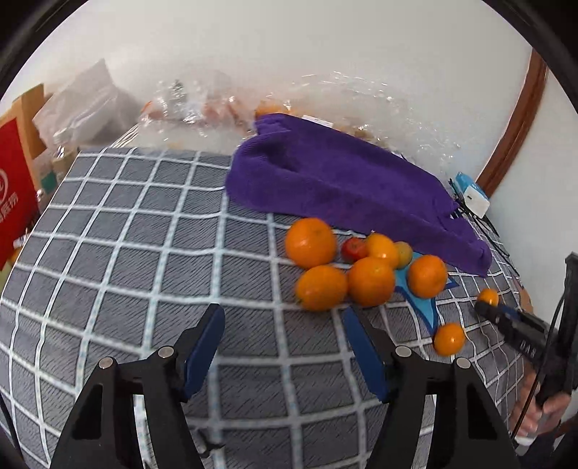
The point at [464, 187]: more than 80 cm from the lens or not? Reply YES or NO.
NO
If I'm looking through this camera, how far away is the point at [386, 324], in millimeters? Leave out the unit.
155
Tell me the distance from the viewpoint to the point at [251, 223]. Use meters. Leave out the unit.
0.188
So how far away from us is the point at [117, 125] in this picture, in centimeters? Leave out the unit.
31.6
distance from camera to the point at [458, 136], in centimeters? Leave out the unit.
43.1
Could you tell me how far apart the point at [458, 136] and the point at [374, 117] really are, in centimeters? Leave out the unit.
31.4
